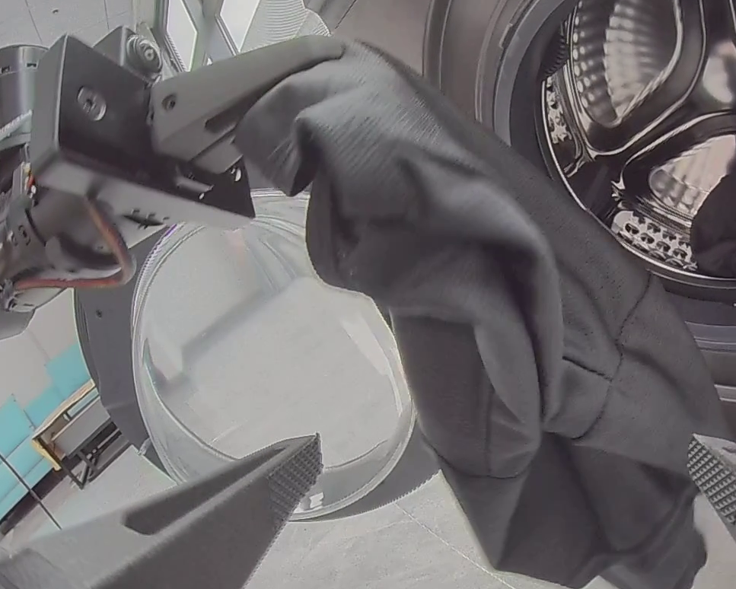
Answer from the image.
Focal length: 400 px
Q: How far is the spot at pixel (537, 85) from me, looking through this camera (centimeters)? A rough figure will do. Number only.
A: 28
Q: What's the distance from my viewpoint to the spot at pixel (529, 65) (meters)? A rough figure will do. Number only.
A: 0.25
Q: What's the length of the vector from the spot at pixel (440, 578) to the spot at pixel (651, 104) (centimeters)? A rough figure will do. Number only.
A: 78
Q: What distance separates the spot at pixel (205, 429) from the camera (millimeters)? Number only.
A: 411
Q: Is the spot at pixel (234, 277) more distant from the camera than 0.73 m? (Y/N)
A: N
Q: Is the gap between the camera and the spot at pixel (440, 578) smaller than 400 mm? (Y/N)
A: N
